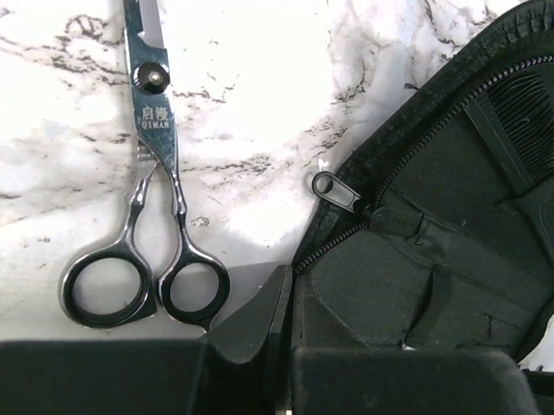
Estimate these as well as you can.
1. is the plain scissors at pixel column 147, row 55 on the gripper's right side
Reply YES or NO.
NO
